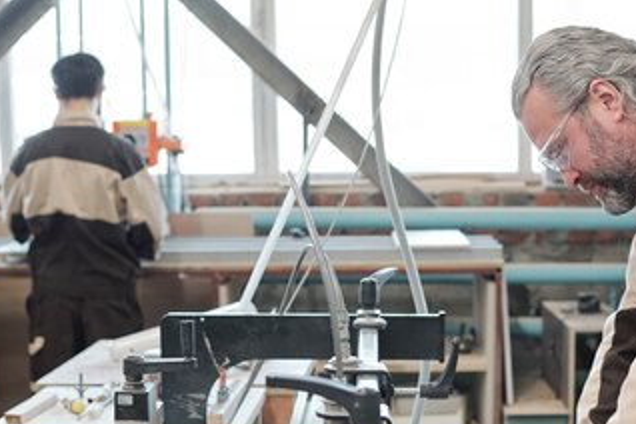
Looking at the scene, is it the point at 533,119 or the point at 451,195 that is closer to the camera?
the point at 533,119

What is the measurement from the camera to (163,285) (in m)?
3.65

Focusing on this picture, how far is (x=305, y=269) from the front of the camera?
2.16 m

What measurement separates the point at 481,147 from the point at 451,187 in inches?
8.7

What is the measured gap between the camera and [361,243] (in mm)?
3364

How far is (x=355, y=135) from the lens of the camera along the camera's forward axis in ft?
12.0

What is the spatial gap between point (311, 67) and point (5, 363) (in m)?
1.42

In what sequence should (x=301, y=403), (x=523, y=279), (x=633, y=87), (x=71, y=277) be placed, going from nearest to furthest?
(x=633, y=87), (x=301, y=403), (x=71, y=277), (x=523, y=279)

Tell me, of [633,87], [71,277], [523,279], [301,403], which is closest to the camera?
[633,87]

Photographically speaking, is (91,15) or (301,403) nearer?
(301,403)

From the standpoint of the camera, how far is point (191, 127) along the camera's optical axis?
393cm

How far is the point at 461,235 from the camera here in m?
3.33

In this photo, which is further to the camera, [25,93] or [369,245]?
[25,93]

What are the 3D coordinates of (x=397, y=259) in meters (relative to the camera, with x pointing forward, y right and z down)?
(3.14, 0.22, 0.13)

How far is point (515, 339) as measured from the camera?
3.72 m

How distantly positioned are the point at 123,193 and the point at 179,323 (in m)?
1.81

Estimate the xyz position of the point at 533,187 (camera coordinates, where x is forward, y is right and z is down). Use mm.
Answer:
(3801, 722, -84)

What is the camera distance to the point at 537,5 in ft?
12.7

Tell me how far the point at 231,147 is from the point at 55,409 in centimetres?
205

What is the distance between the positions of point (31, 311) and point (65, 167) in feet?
1.41

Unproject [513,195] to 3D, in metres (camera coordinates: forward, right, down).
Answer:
(3.76, 0.65, -0.06)

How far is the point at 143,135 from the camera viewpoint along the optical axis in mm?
3308

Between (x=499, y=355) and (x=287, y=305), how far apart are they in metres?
1.84
